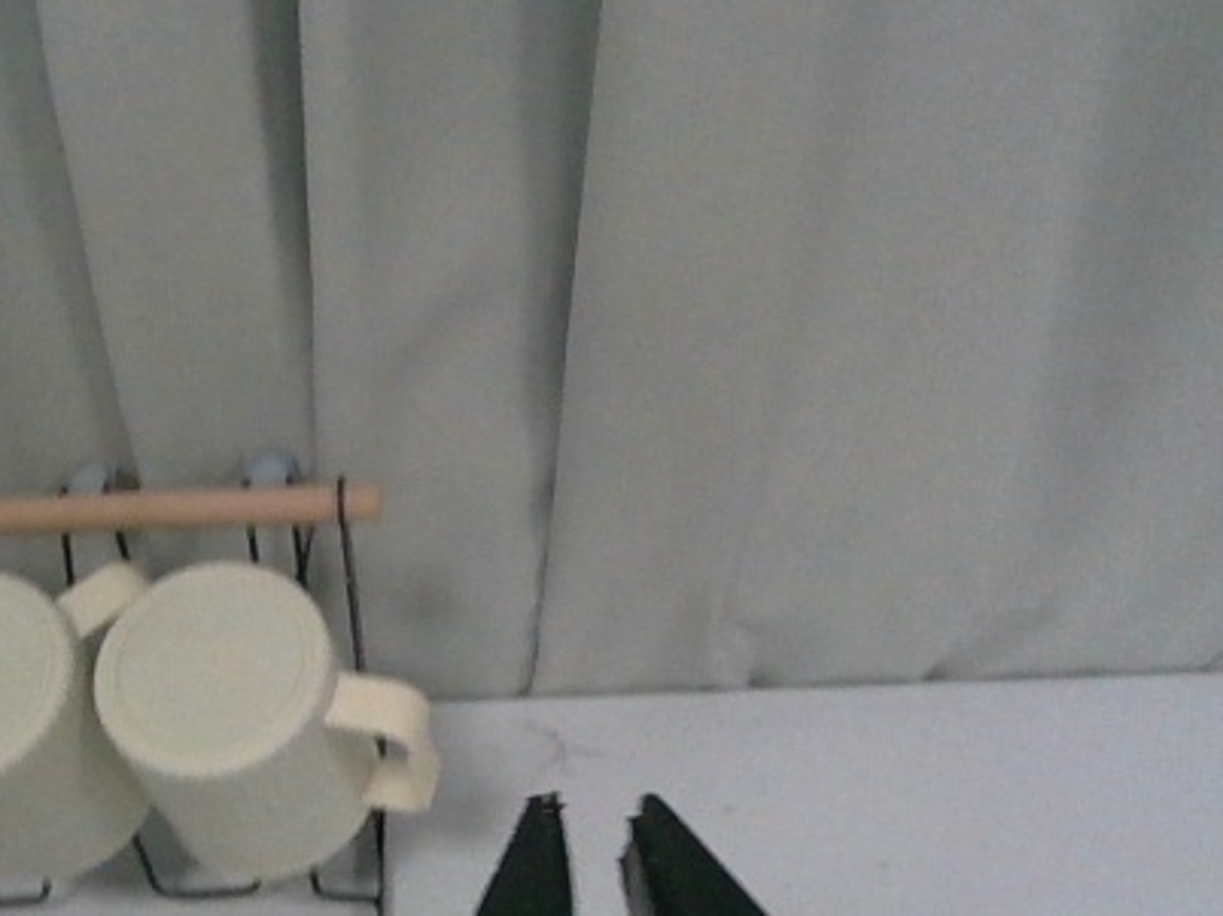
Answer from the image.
Query: With fingers that open to 4.5 inches, is the cup narrow enough for the gripper to close around it? Reply YES or NO.
Result: YES.
Query: left or right: which way should the cup move to be centred horizontally in the shot?
Result: Right.
